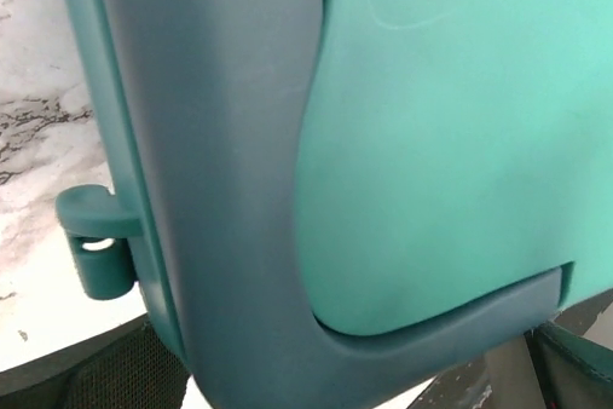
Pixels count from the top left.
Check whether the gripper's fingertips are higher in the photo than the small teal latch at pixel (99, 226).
no
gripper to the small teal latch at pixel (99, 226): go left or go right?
left
